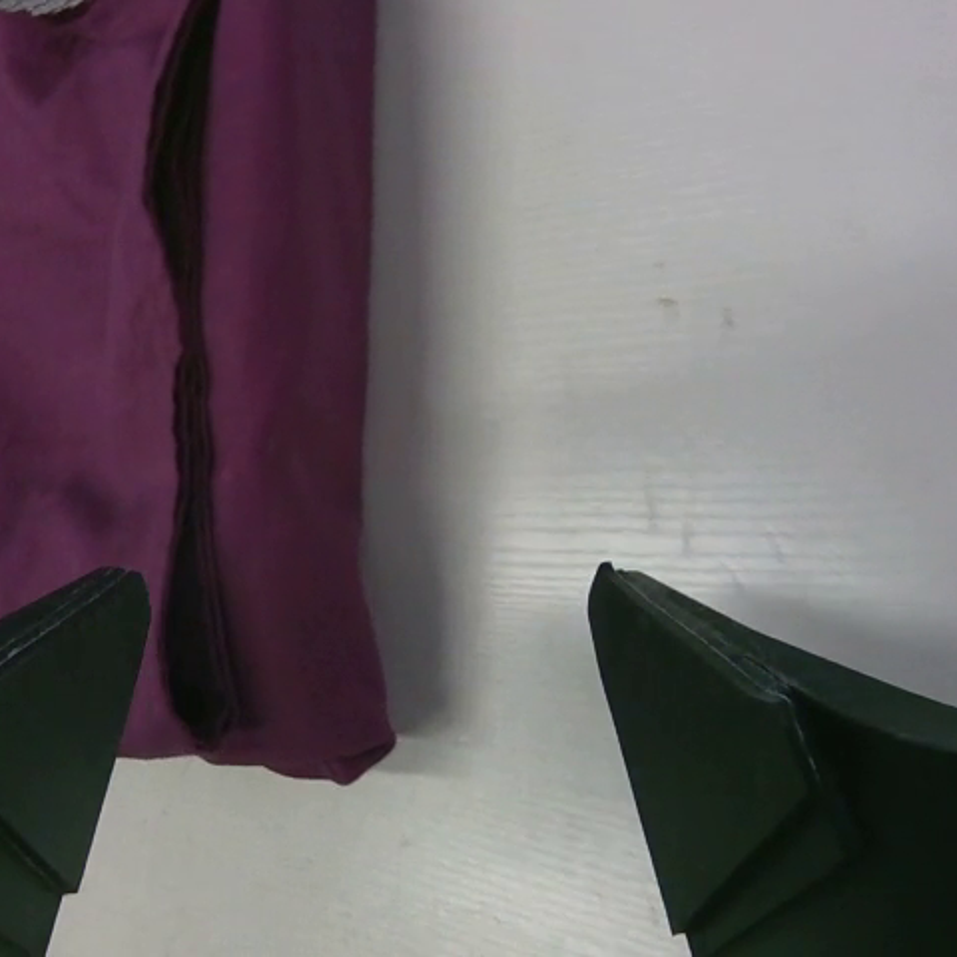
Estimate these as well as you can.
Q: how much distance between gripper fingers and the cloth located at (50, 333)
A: 19.4 cm
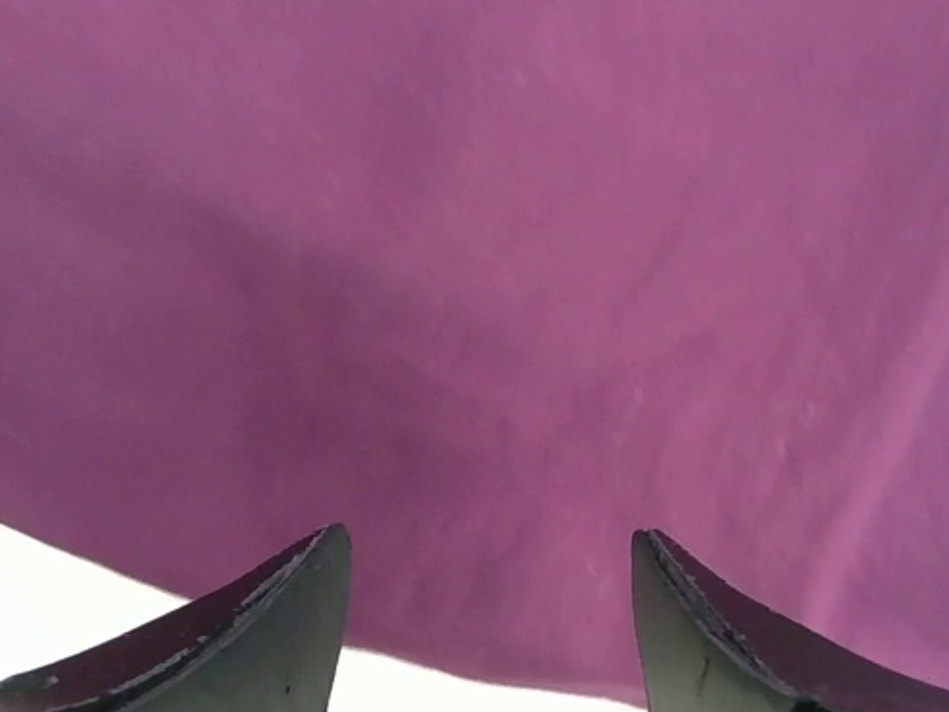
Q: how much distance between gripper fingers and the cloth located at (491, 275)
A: 8.9 cm
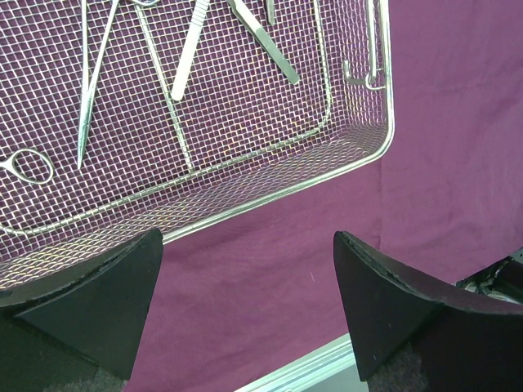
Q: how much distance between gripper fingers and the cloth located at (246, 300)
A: 22.2 cm
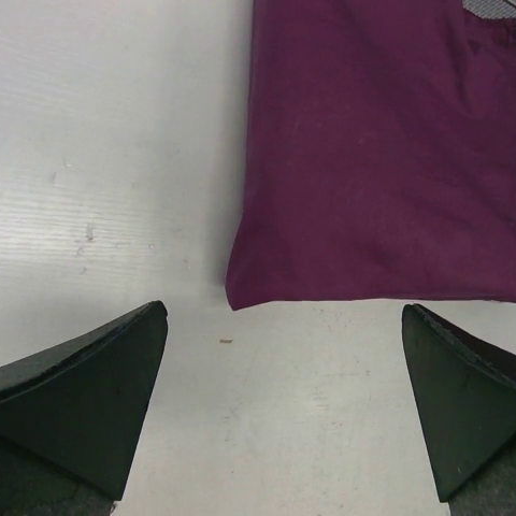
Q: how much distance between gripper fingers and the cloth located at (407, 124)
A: 26.1 cm
